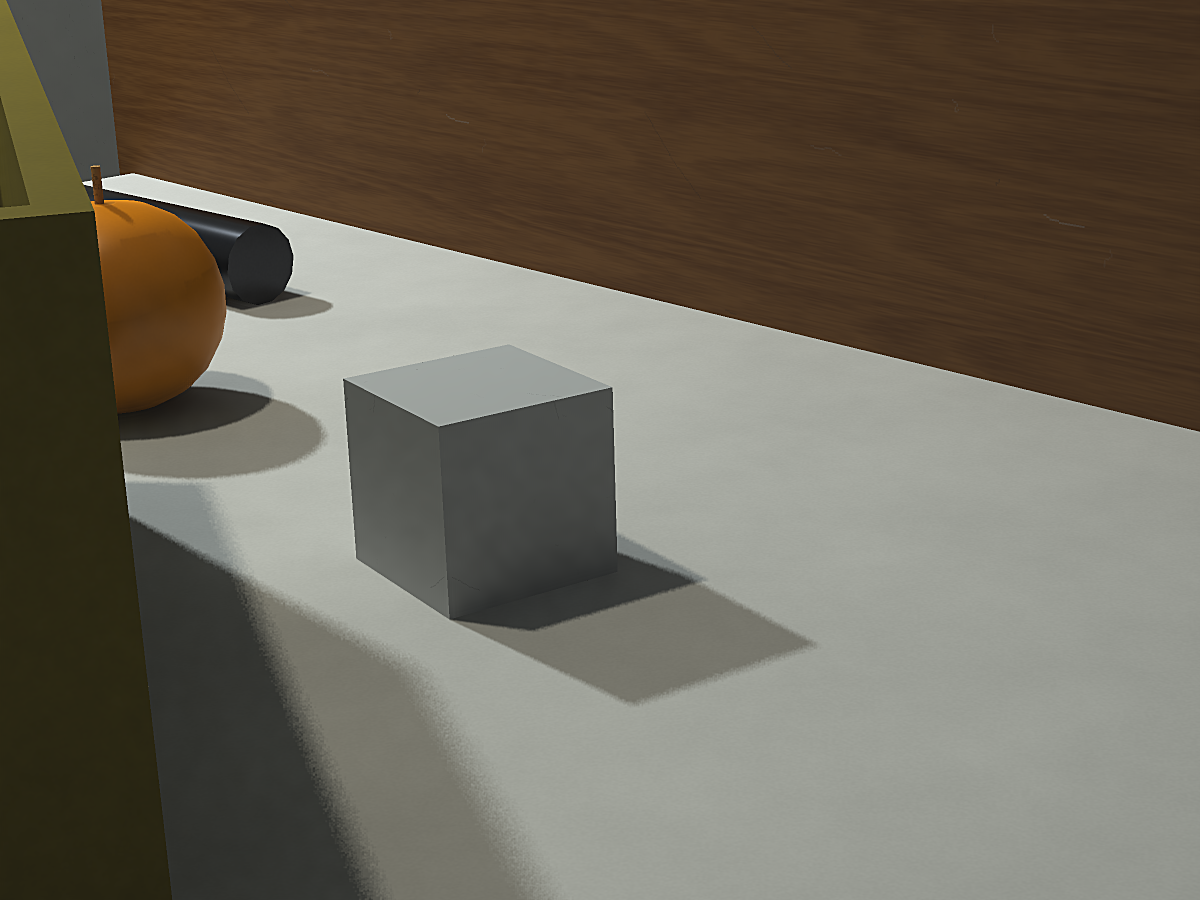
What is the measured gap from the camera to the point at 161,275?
0.527 m

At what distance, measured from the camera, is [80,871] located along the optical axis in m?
0.253

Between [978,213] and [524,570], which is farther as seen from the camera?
[978,213]

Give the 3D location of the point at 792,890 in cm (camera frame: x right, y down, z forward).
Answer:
(3.0, 6.8, 31.1)

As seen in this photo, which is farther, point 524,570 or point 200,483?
point 200,483

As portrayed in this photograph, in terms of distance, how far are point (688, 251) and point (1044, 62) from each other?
15.0cm

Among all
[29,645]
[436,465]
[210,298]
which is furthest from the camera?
[210,298]

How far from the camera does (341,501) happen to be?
48.2 centimetres

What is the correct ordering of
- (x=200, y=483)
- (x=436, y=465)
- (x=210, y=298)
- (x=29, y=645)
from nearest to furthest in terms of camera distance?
(x=29, y=645) → (x=436, y=465) → (x=200, y=483) → (x=210, y=298)

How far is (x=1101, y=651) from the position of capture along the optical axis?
0.390m

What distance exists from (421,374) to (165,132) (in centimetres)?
46.1

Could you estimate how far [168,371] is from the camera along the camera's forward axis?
0.534m

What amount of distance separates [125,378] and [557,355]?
131 mm

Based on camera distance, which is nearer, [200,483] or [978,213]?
[200,483]

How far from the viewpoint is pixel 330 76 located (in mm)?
756

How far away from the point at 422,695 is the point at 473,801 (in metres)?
0.043

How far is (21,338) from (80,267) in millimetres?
11

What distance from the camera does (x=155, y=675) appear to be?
39.2cm

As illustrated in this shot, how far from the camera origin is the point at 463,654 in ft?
1.302

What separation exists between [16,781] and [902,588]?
0.729 feet

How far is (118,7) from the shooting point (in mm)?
858

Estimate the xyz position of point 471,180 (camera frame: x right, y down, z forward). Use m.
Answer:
(-0.045, -0.095, 0.708)

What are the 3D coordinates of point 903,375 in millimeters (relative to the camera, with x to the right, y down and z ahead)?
(86, -21, 565)
